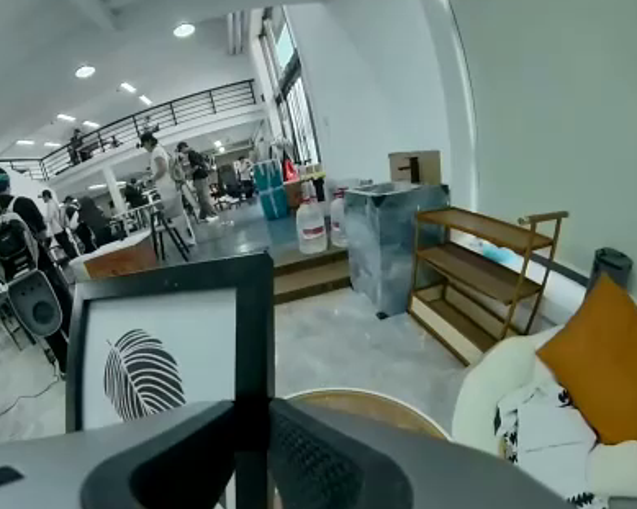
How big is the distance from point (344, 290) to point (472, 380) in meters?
1.29

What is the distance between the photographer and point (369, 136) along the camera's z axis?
2238 mm

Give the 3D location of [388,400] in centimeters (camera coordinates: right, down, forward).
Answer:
(20.3, 37.9, 60.2)

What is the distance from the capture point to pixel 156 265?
6.761ft

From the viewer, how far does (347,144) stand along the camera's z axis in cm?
268.1

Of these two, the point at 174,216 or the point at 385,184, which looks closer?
the point at 385,184

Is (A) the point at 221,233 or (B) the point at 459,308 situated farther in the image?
(A) the point at 221,233

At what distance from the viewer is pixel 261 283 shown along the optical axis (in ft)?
0.36

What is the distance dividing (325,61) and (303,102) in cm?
204.9

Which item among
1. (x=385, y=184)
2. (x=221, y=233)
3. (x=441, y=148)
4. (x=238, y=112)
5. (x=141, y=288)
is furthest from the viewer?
(x=238, y=112)

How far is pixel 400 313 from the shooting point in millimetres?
1656

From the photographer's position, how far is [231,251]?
2640mm

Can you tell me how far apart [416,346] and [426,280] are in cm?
44.6

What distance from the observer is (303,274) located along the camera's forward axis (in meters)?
2.19

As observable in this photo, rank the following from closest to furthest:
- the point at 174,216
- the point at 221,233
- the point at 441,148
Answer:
the point at 441,148 → the point at 174,216 → the point at 221,233

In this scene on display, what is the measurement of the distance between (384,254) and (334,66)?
2.11m

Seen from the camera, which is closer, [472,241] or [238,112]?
[472,241]

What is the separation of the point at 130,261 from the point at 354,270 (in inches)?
73.90

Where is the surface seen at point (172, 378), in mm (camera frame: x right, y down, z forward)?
(-69, 61, 97)

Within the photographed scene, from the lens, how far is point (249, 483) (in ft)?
0.27

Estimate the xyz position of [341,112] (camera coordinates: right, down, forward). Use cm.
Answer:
(29.3, -152.8, 256.0)

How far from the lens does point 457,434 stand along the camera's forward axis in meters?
0.68

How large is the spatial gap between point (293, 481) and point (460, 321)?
1633mm
